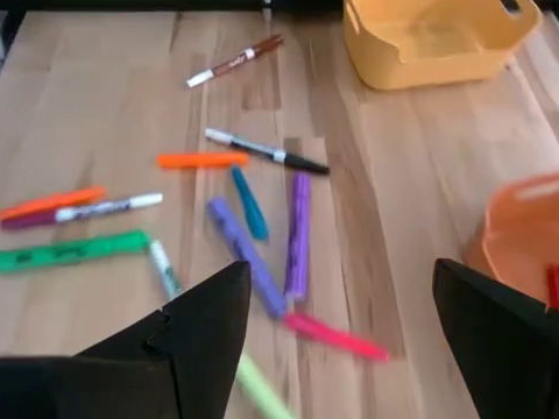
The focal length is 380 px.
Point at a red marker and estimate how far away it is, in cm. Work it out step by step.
Position in the image: (299, 321)
Edges: (284, 316), (388, 360)
Span in pixels = sqrt((388 - 284)^2 + (360 - 316)^2) = 113 px
Actual span: about 8.9 cm
Distance = focal length * actual span / span in pixels = 380 * 8.9 / 113 = 29.9 cm
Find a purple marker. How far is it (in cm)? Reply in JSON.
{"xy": [232, 232], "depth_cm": 32.8}
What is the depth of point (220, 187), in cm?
36.6
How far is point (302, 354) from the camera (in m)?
0.296
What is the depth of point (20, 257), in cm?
30.8
